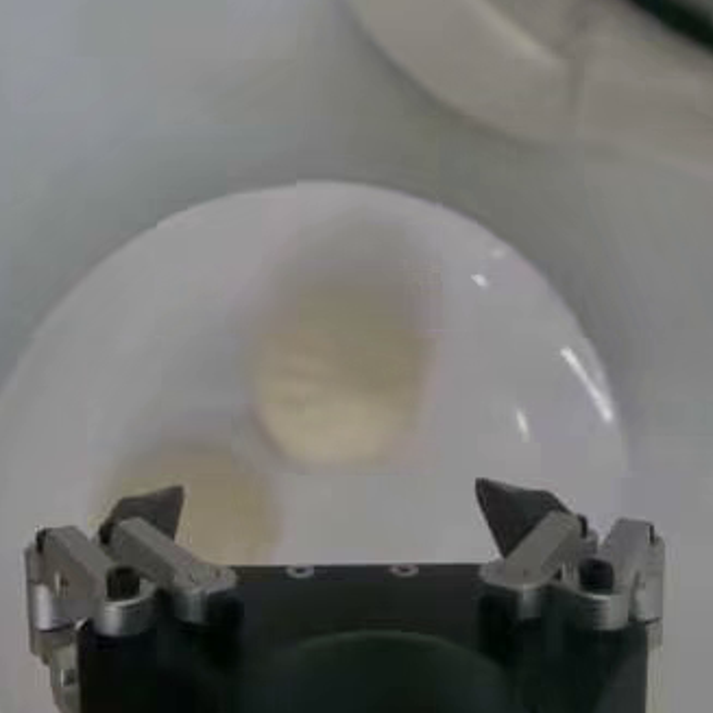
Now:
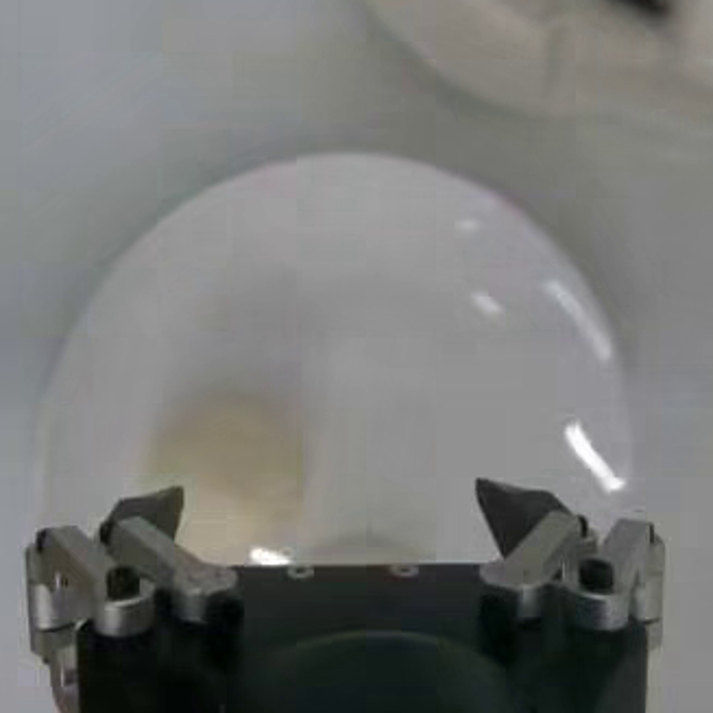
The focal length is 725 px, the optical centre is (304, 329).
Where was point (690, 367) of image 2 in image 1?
[687, 419]
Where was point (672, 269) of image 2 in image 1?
[672, 314]
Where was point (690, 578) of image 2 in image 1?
[682, 644]
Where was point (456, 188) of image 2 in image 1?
[451, 223]
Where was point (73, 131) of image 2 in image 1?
[24, 145]
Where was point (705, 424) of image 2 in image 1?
[701, 479]
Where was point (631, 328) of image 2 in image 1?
[628, 376]
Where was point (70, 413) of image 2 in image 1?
[11, 466]
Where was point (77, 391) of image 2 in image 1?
[19, 442]
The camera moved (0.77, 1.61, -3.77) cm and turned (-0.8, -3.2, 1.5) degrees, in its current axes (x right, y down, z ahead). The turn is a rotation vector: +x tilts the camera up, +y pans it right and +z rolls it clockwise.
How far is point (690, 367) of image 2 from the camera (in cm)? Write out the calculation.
In image 1: (687, 419)
Lens distortion: small
Corrected for the turn = (687, 419) rotated by (0.8, 3.2, -1.5) degrees = (742, 401)
Disparity in x = 742 − 690 = 52 px
Pixels from centre = 742 − 304 = 438 px
Depth = (focal length × move right − pixels from centre × move ahead) ÷ disparity = (725 × 0.77 − 438 × (-3.77)) ÷ 52 = (558.25 − (-1651.26)) ÷ 52 = 2209.51 ÷ 52 = 42.5 cm
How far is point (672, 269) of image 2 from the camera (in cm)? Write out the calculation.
In image 1: (672, 314)
Lens distortion: small
Corrected for the turn = (672, 314) rotated by (0.8, 3.2, -1.5) degrees = (724, 293)
Disparity in x = 724 − 672 = 52 px
Pixels from centre = 724 − 304 = 420 px
Depth = (focal length × move right − pixels from centre × move ahead) ÷ disparity = (725 × 0.77 − 420 × (-3.77)) ÷ 52 = (558.25 − (-1583.4)) ÷ 52 = 2141.65 ÷ 52 = 41.2 cm
